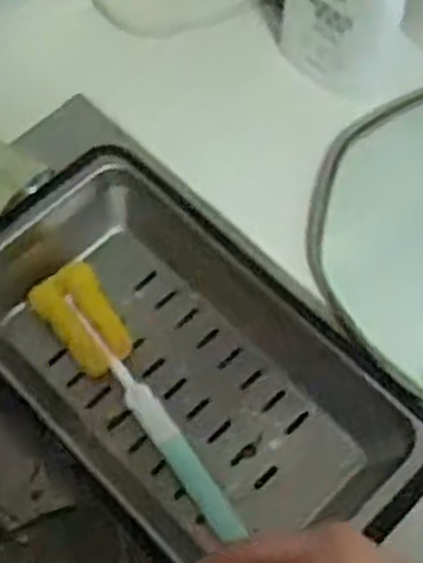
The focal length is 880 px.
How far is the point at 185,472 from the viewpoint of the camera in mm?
702

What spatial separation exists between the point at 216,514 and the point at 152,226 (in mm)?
254

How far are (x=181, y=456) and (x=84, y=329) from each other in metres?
0.129

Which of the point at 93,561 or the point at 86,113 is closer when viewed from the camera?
the point at 93,561

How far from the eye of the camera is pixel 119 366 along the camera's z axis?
28.35 inches

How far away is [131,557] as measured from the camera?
63.7cm

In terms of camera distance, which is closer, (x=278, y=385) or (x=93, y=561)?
(x=93, y=561)

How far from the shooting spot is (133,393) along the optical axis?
0.717 meters

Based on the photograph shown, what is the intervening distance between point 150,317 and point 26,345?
10.7 cm

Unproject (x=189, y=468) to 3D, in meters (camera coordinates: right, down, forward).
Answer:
(-0.018, 0.149, 0.703)

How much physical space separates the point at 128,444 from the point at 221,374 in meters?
0.097

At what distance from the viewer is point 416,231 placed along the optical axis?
0.797m

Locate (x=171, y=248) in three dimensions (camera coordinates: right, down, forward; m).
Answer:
(-0.035, -0.029, 0.776)

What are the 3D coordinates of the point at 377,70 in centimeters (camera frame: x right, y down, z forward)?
(14.6, -18.6, 77.4)

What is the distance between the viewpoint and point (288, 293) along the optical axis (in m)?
0.710

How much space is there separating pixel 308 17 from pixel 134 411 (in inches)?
14.28

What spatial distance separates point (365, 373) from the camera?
0.683 m

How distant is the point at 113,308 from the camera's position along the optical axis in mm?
764

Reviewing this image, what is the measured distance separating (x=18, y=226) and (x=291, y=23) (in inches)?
11.71

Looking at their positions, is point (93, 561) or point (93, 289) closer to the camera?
point (93, 561)

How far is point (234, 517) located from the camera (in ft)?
2.251
